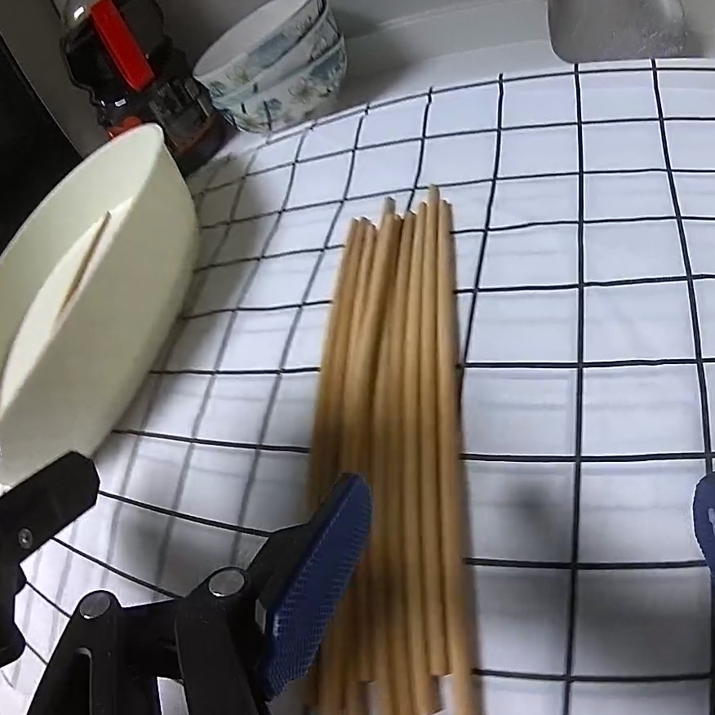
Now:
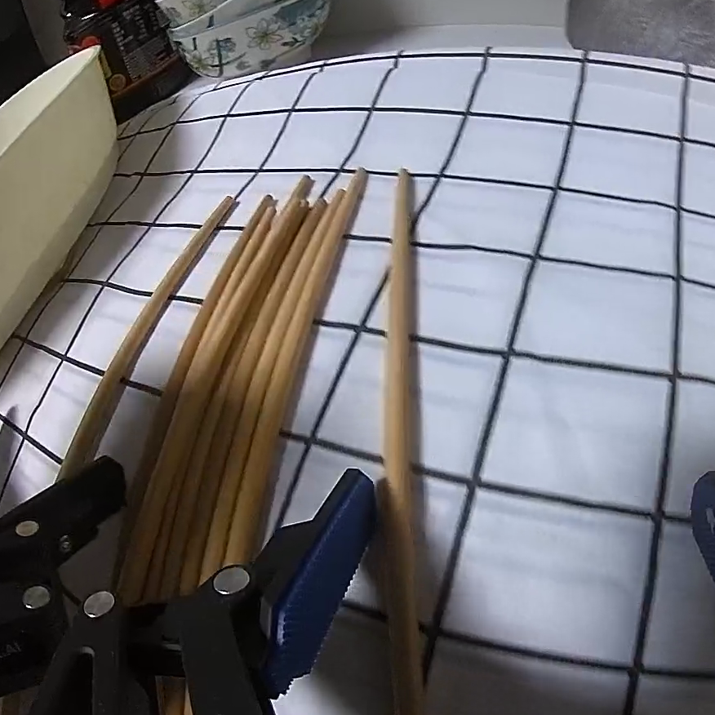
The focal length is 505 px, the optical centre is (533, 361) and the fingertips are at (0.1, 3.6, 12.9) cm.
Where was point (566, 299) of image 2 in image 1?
[608, 244]
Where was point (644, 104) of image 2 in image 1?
[628, 99]
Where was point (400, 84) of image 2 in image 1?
[439, 115]
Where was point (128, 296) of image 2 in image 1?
[265, 313]
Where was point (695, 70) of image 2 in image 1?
[659, 63]
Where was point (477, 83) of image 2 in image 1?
[500, 105]
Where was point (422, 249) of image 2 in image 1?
[499, 232]
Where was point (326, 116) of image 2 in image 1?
[387, 149]
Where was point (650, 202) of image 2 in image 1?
[647, 170]
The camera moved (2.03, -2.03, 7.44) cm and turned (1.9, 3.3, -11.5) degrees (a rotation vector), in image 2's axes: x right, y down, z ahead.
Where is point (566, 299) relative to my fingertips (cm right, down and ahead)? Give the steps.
Same point in image 1: (608, 244)
Lens distortion: too large to triangulate
Estimated depth ≈ 15.4 cm
Right of the camera = (x − centre x) × depth / focal length = (566 − 533) × 15.4 / 505 = 1.0 cm
Down from the camera = (y − centre y) × depth / focal length = (299 − 361) × 15.4 / 505 = -1.9 cm
From the fingertips = (right, down, depth) − fingertips = (1.0, -1.9, 15.4) − (0.1, 3.6, 12.9) = (0.9, -5.5, 2.5) cm
Between the fingers? no
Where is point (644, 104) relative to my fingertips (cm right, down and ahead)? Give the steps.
Same point in image 1: (628, 99)
Lens distortion: too large to triangulate
Estimated depth ≈ 19.7 cm
Right of the camera ≈ 4.9 cm
Down from the camera ≈ -11.3 cm
From the fingertips = (right, down, depth) − fingertips = (4.9, -11.3, 19.7) − (0.1, 3.6, 12.9) = (4.8, -14.9, 6.8) cm
Between the fingers? no
